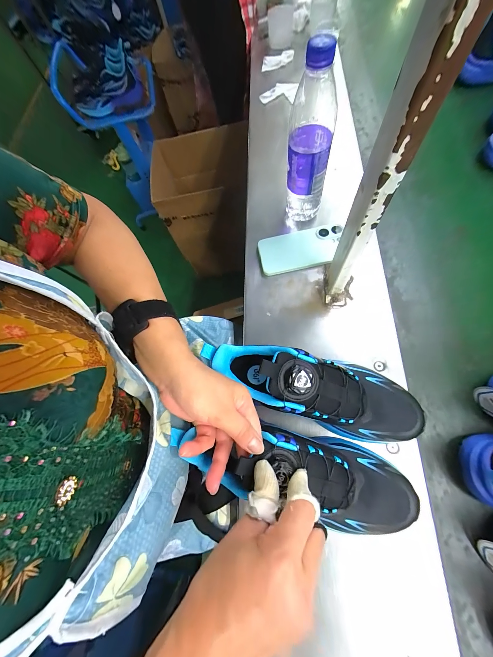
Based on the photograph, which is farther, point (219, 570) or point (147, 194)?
point (147, 194)

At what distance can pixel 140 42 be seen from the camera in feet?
3.740

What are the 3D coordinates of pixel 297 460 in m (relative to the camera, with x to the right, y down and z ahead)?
(0.051, 0.133, 0.238)

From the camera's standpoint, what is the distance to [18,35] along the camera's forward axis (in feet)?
3.810

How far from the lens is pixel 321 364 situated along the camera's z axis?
0.273 meters

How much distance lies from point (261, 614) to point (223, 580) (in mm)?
28

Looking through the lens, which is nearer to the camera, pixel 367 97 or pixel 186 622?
pixel 186 622

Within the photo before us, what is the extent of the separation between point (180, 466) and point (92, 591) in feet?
0.377

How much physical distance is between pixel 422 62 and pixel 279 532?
30.7 centimetres

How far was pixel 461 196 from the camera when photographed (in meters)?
0.454

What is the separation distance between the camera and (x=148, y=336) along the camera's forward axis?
22.7 centimetres

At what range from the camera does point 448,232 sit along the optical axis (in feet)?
1.415

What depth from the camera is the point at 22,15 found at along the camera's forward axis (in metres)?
1.105

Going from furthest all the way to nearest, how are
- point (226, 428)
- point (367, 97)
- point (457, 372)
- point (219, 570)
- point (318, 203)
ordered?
1. point (367, 97)
2. point (318, 203)
3. point (457, 372)
4. point (226, 428)
5. point (219, 570)

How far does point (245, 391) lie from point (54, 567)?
16.9cm

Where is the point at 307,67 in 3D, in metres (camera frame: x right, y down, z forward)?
(0.072, -0.305, 0.275)

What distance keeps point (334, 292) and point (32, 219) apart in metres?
0.373

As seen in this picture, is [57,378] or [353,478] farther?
[353,478]

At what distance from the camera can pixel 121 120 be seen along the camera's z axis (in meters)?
0.900

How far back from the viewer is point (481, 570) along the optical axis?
27.6 centimetres

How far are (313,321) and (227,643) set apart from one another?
1.128 ft

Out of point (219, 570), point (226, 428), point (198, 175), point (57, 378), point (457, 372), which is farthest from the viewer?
point (198, 175)

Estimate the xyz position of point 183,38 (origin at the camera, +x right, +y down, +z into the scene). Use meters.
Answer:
(-0.256, -1.188, 0.964)
